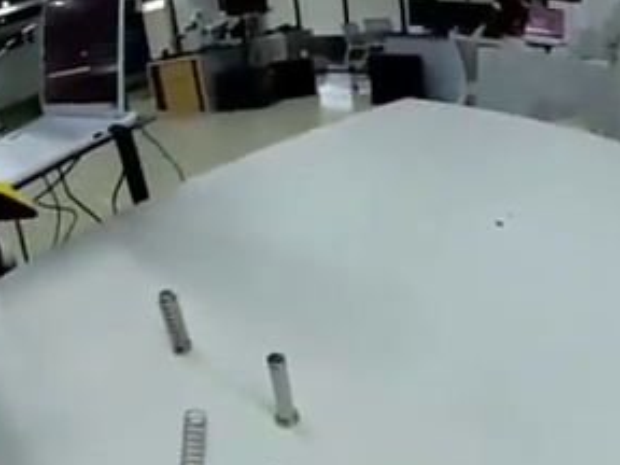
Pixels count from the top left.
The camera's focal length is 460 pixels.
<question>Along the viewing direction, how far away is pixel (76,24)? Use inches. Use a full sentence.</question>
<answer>Pixel (76,24) appears at a camera distance of 23.6 in.</answer>
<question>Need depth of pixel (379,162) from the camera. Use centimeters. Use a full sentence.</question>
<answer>Pixel (379,162) has a depth from the camera of 73.7 cm.</answer>
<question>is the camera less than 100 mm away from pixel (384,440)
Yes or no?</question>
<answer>no</answer>
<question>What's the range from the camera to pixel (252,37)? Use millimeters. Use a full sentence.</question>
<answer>The distance from the camera to pixel (252,37) is 5170 mm.</answer>
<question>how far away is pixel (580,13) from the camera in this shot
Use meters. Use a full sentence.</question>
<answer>The range from the camera to pixel (580,13) is 2.494 m.</answer>
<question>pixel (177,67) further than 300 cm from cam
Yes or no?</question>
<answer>yes</answer>
